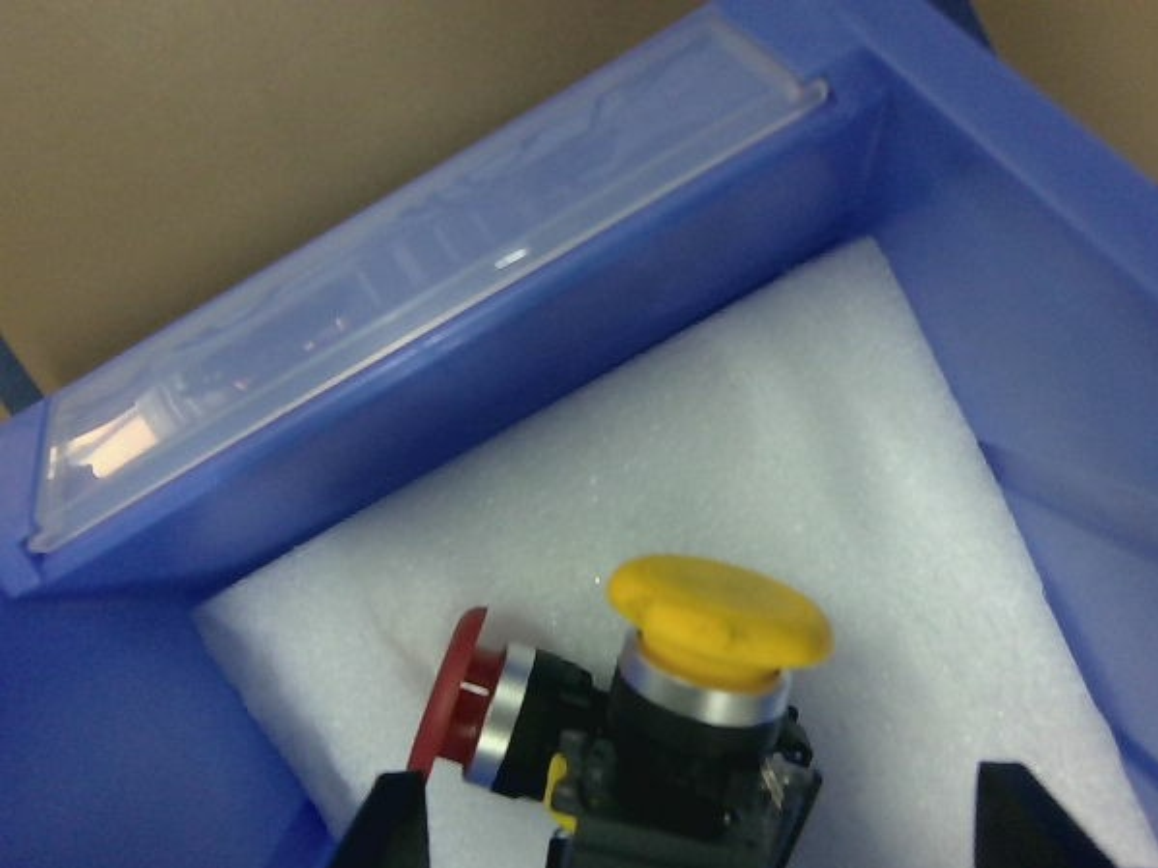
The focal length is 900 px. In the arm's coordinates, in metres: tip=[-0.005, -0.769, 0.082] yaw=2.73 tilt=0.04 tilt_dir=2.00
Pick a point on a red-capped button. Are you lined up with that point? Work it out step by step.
Red-capped button: pixel (459, 698)
Going straight down, the gripper lands at: (693, 788)
Gap right in the image ~ -0.044 m
Gap up in the image ~ 0.013 m
Image right, in the arm's axes = (cos(yaw), sin(yaw)) = (cos(2.73), sin(2.73)) = (-0.916, 0.400)
Image up, in the arm's axes = (-sin(yaw), cos(yaw)) = (-0.400, -0.916)
Move = gap right * image right + gap up * image up = -0.044 * (-0.916, 0.400) + 0.013 * (-0.400, -0.916) = (0.035, -0.030) m
Target = tip + move = (-0.005, -0.769) + (0.035, -0.030) = (0.030, -0.799) m
Length of the move = sqrt(0.035**2 + (-0.030)**2) = 0.046 m
Lined up (within 0.02 m)? 0.046 >= 0.02, so no
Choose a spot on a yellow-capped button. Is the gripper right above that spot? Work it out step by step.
Yellow-capped button: pixel (718, 609)
Going straight down, the gripper lands at: (693, 788)
Gap right in the image ~ 0.002 m
Gap up in the image ~ 0.038 m
Image right, in the arm's axes = (cos(yaw), sin(yaw)) = (cos(2.73), sin(2.73)) = (-0.916, 0.400)
Image up, in the arm's axes = (-sin(yaw), cos(yaw)) = (-0.400, -0.916)
Move = gap right * image right + gap up * image up = 0.002 * (-0.916, 0.400) + 0.038 * (-0.400, -0.916) = (-0.017, -0.034) m
Target = tip + move = (-0.005, -0.769) + (-0.017, -0.034) = (-0.022, -0.803) m
Length of the move = sqrt((-0.017)**2 + (-0.034)**2) = 0.038 m
Lined up (within 0.02 m)? 0.038 >= 0.02, so no
